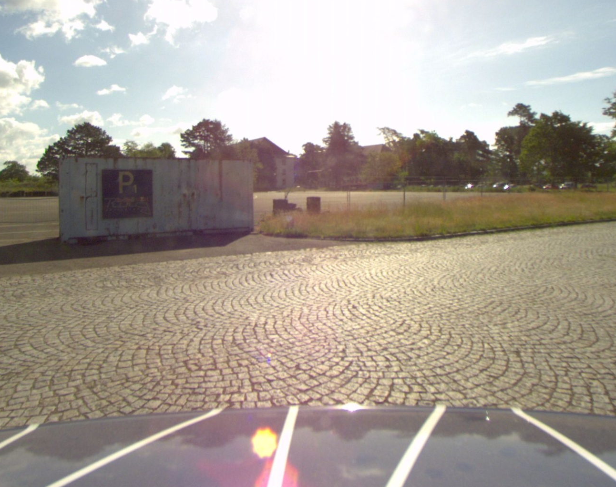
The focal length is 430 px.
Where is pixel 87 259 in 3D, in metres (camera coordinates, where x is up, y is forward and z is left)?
(-0.37, 10.70, 5.49)

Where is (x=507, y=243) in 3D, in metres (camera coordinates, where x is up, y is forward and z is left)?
(0.04, 13.64, -6.07)

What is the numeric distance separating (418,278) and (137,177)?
911cm

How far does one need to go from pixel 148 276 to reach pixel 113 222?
496 centimetres

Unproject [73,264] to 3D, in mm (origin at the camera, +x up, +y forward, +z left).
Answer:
(-455, 9918, 5404)

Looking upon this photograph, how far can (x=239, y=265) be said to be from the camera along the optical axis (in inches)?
389

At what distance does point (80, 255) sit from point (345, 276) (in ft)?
23.6

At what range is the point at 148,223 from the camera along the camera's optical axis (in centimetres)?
1346

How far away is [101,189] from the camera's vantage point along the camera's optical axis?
1258 cm

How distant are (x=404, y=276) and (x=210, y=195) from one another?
26.7 ft

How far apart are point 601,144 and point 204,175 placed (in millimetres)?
61903

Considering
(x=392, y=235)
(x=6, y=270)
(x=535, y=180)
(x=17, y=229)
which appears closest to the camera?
(x=6, y=270)

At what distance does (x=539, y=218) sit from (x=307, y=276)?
13726 millimetres

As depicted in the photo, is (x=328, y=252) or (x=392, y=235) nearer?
(x=328, y=252)

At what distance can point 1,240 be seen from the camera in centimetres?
1426

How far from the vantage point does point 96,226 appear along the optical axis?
41.6 ft

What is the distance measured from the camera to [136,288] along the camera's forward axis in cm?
776

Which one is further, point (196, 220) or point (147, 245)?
point (196, 220)

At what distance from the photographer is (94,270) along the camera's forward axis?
9.39 metres

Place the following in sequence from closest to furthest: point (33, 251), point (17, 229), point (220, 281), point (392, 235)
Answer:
point (220, 281) → point (33, 251) → point (392, 235) → point (17, 229)

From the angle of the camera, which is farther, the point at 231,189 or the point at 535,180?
the point at 535,180

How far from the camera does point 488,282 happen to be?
25.4ft

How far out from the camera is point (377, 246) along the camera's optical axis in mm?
13055
